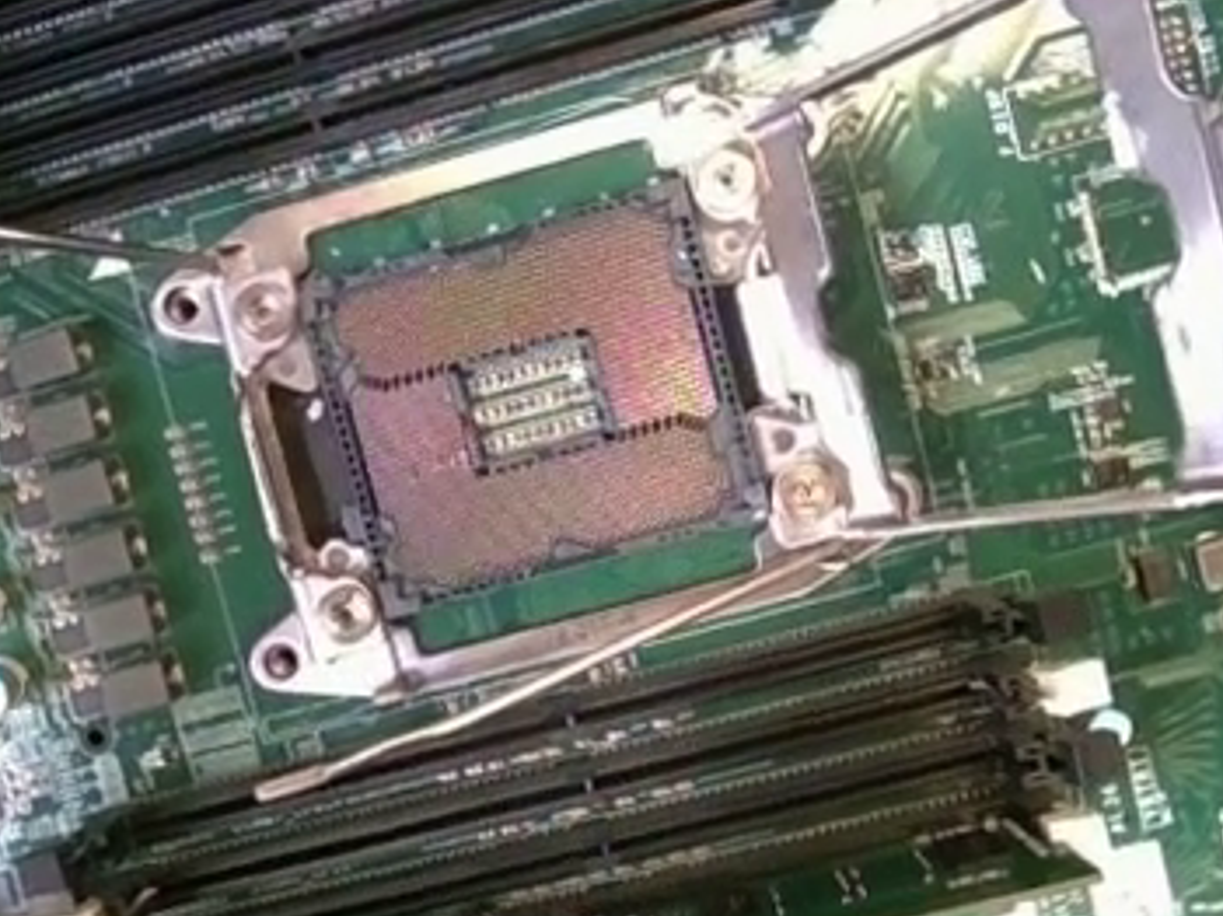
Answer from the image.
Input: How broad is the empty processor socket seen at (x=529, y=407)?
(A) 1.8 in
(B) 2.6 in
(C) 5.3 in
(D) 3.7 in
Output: B
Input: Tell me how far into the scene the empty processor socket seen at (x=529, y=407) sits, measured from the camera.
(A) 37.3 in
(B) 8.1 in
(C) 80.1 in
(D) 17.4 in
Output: B
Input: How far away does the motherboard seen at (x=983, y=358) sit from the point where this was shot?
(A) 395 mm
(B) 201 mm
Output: B
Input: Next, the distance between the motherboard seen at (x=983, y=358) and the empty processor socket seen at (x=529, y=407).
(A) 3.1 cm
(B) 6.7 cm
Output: B
